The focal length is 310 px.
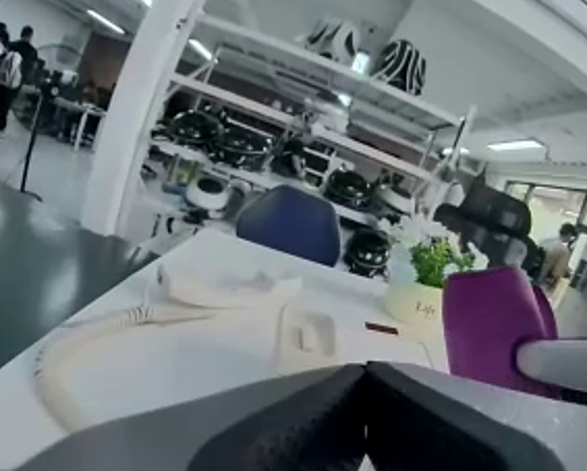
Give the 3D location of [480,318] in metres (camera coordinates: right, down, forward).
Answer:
(0.121, 0.058, 0.181)

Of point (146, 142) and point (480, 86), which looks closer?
point (146, 142)

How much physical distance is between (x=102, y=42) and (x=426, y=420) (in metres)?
5.865

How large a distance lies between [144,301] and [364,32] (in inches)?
141.94

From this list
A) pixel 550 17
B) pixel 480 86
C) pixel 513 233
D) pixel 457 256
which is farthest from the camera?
pixel 480 86

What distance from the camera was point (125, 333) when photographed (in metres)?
0.303

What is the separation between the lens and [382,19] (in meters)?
2.551

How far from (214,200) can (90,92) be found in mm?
3983

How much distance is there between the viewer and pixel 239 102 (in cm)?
184.6

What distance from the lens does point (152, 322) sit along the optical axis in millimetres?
332

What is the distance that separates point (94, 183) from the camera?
76.26 inches

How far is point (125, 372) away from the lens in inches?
10.08

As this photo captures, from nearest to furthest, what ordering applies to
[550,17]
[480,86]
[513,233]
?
[513,233] → [550,17] → [480,86]

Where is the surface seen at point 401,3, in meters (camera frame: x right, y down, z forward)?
(0.846, -2.003, 2.149)

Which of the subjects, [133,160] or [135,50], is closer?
[135,50]

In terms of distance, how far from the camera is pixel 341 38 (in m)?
1.746

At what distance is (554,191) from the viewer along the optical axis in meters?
3.515

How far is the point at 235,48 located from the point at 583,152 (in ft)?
14.192

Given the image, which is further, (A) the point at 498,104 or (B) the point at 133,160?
(A) the point at 498,104

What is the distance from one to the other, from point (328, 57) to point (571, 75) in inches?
71.36

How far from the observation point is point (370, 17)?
2612 millimetres

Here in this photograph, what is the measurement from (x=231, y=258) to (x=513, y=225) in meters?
1.167

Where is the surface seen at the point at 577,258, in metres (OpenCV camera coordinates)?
(3.550, 0.384, 2.969)
